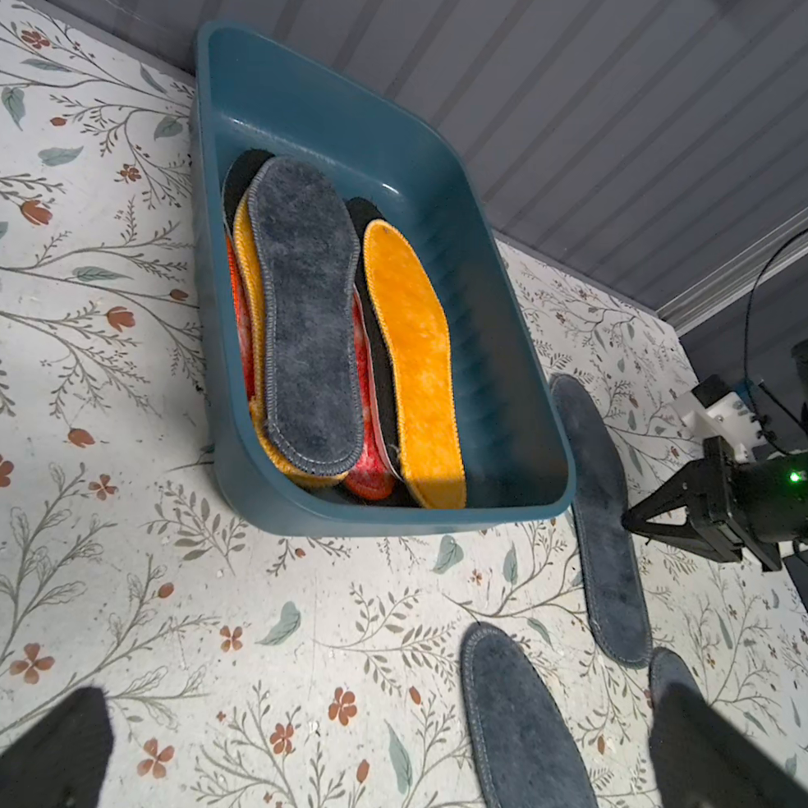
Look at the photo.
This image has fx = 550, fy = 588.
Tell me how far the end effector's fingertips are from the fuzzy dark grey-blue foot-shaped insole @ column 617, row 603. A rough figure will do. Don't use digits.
Four hundred ten millimetres
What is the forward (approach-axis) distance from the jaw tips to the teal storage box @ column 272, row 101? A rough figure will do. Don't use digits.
Four hundred twenty-seven millimetres
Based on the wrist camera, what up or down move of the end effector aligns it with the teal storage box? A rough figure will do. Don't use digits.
Eighty-eight millimetres up
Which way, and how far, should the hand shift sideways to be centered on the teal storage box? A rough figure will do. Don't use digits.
Eighty-three millimetres to the left
